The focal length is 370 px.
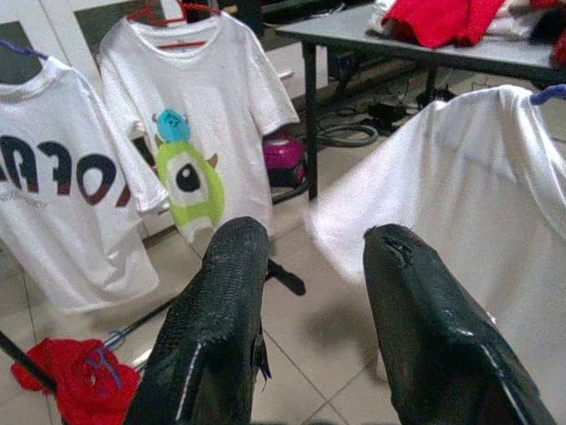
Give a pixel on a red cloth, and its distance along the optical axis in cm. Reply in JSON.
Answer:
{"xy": [78, 387], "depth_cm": 83.4}

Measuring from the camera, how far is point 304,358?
0.911 m

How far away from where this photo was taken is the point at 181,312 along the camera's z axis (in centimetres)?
6.5

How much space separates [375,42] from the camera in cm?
67.5

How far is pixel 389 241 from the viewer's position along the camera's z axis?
83mm

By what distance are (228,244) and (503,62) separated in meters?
0.592

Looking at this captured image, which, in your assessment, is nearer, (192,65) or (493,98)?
(493,98)

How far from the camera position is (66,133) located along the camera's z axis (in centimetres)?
58.1

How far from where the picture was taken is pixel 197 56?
70.4 cm

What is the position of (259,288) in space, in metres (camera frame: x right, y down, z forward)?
(-0.005, 0.016, 0.076)

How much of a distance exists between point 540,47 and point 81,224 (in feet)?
2.692

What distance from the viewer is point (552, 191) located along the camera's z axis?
11.35 inches

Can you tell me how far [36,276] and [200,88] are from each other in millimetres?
515

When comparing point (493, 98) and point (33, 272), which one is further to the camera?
point (33, 272)

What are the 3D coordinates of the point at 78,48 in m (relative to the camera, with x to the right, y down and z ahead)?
(-0.509, -0.406, 0.905)

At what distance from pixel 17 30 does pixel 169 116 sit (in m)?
0.409

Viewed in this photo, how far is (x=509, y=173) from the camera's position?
1.002 feet

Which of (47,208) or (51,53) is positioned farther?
(51,53)
